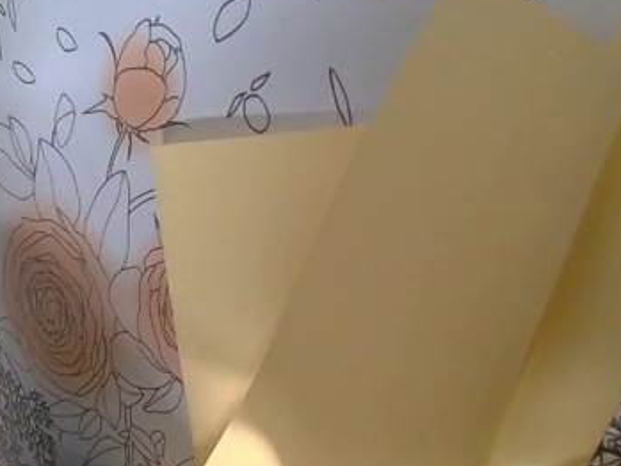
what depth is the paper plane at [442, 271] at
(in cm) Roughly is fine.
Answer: about 8 centimeters
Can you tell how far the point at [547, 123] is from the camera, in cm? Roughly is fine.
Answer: about 8 centimeters
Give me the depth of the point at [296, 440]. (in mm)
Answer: about 101 millimeters
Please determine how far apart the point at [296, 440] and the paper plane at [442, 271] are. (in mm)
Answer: about 36 millimeters
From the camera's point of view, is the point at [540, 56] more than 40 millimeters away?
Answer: yes
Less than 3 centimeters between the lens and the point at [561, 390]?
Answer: no
